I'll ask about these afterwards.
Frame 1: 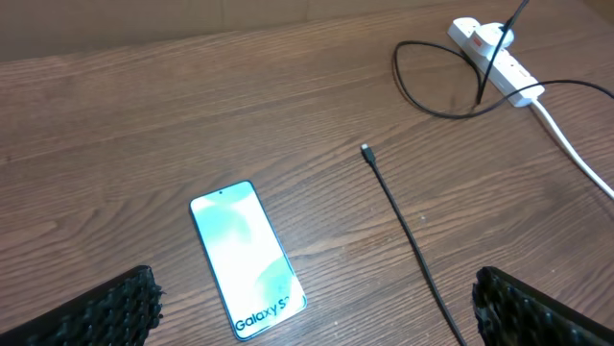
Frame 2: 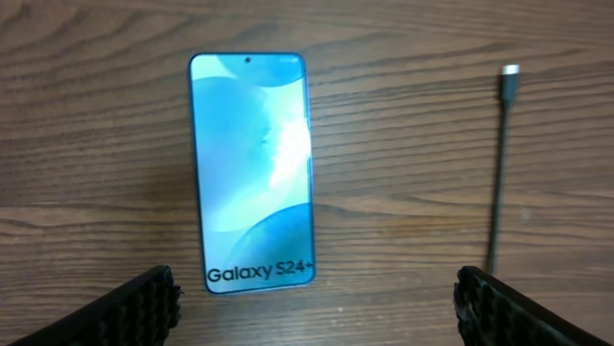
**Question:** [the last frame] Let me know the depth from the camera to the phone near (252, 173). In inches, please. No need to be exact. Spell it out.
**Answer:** eight inches

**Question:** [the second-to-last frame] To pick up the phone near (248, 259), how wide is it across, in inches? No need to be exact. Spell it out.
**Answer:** three inches

